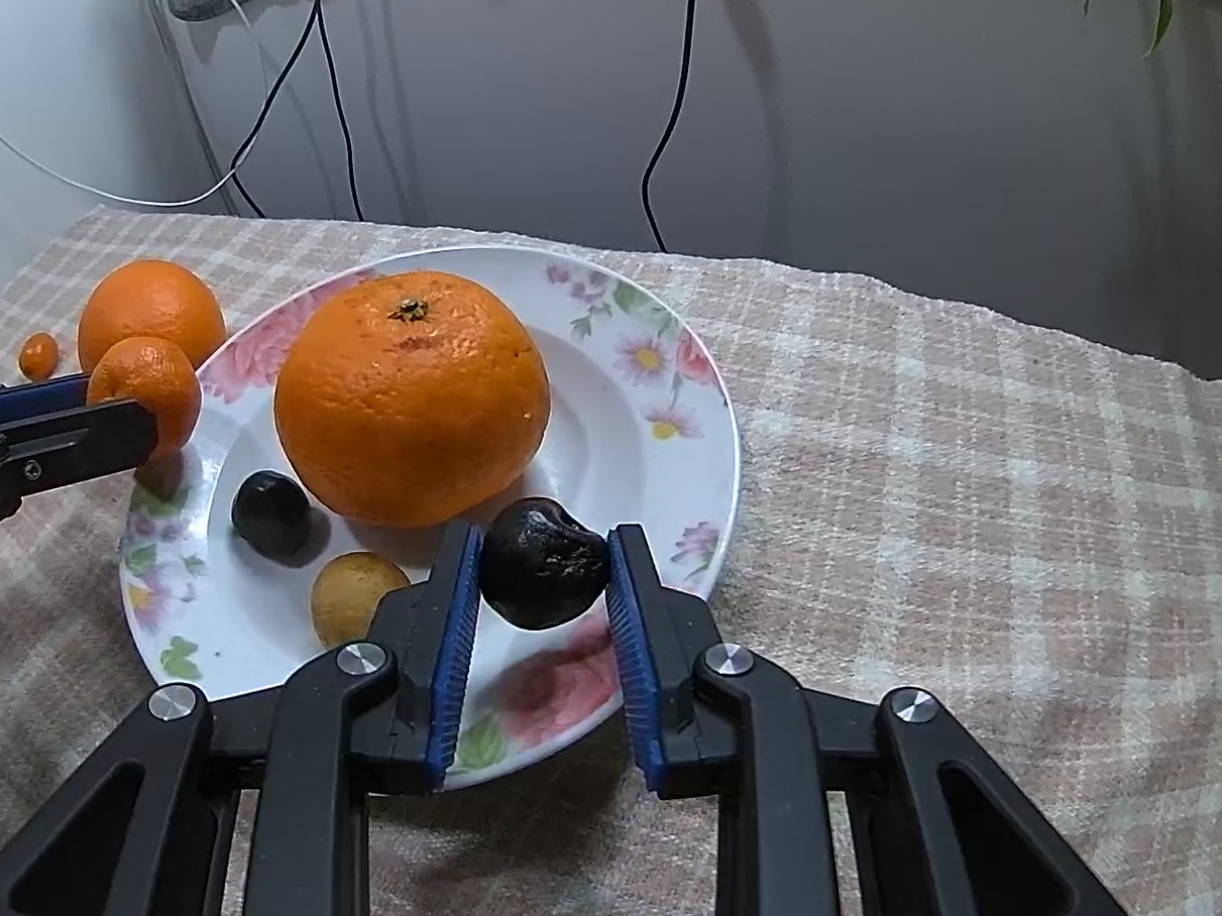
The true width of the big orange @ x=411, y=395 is 7.0 centimeters.
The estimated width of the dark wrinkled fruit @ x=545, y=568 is 2.5 centimeters.
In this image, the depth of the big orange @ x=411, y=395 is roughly 14.0 centimeters.
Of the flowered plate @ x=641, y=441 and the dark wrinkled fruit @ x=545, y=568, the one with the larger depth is the flowered plate.
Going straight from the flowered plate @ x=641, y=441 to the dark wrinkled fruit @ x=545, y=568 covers 6.4 centimeters.
